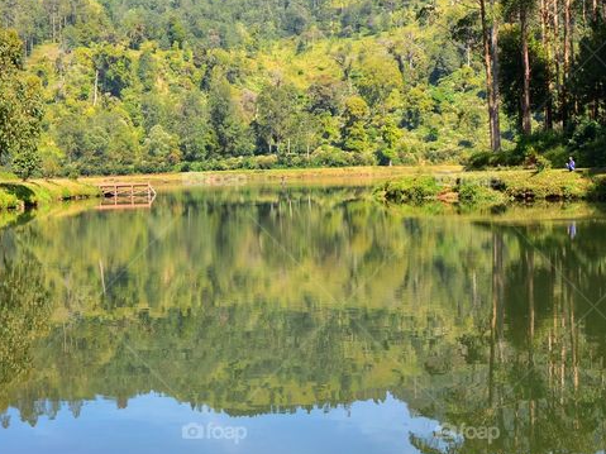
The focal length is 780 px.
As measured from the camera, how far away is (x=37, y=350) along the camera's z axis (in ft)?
51.5

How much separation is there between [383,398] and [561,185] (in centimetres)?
3654

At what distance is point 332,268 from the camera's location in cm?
2721

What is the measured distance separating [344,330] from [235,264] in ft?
39.7

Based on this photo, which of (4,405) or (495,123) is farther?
(495,123)

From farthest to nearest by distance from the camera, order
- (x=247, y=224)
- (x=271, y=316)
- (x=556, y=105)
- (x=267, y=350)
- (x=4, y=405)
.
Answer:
(x=556, y=105)
(x=247, y=224)
(x=271, y=316)
(x=267, y=350)
(x=4, y=405)

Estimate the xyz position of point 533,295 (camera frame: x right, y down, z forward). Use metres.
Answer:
(5.55, 1.66, 20.28)

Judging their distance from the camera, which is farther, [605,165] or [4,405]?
[605,165]

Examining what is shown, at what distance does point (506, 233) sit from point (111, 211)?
123 ft

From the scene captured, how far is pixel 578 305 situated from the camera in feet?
61.4

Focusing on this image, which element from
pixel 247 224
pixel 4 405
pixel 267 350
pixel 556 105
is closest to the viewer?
pixel 4 405

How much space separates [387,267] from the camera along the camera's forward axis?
26088 mm

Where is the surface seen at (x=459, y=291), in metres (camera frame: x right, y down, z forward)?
(4.01, 1.67, 21.27)

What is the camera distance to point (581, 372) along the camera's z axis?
44.2 ft

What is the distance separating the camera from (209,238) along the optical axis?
38950 mm

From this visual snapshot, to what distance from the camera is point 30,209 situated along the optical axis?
67.8m

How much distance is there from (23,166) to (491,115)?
153 feet

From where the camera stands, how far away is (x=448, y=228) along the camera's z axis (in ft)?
122

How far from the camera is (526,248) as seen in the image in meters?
28.8

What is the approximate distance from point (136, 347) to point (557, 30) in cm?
4971

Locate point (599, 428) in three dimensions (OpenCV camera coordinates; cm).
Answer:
(378, 260, 1093)

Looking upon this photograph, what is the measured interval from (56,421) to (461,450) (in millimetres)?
5889
